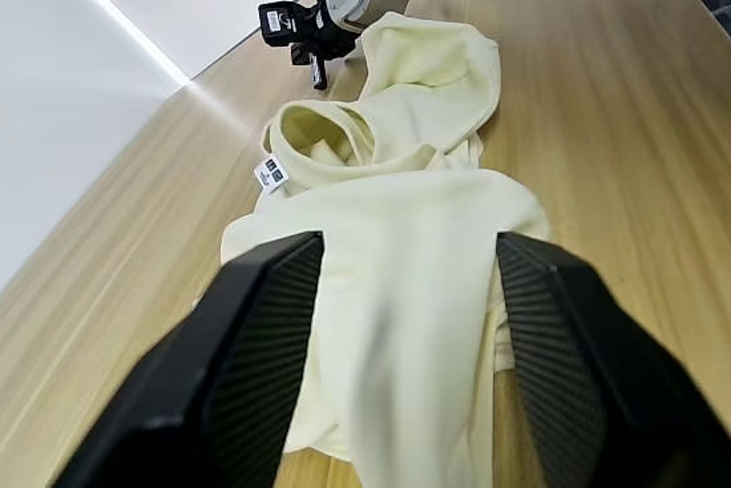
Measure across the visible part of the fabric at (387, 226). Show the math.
True size: about 27.6 cm
Edge pixels: (335, 456), (435, 22)
Apparent size = sqrt((435 - 335)^2 + (456 - 22)^2) = 445 px
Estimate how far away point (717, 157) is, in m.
0.19
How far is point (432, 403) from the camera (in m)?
0.16
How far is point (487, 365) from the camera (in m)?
0.16
